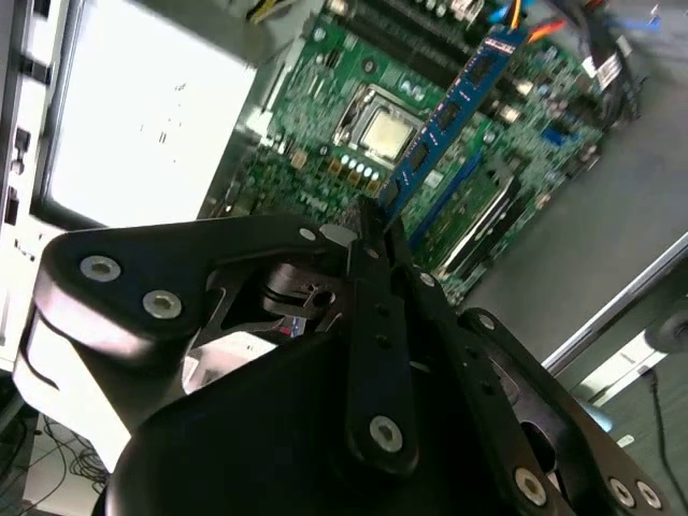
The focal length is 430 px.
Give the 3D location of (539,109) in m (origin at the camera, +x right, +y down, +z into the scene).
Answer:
(0.155, -0.115, 0.334)

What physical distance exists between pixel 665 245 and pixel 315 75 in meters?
0.259

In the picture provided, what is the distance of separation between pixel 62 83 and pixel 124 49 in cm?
3.5

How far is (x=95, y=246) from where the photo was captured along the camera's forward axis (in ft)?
0.257

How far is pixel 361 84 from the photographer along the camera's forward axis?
1.069 ft

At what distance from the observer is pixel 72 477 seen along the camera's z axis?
1.892 metres

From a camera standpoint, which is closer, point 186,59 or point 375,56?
point 186,59

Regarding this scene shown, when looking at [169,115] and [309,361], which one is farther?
[169,115]

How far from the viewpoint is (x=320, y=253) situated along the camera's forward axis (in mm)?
121

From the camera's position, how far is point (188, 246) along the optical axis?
90 millimetres

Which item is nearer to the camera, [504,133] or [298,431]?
[298,431]

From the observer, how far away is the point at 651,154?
293 millimetres

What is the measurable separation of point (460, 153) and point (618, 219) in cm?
12.8

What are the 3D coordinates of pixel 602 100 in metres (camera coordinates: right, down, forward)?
(0.200, -0.119, 0.325)

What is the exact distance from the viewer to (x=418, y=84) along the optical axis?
327 millimetres

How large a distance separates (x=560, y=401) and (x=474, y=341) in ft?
0.085

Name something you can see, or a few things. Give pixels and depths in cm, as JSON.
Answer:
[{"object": "ram", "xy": [450, 106], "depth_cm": 14.6}]

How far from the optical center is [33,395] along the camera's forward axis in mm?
86
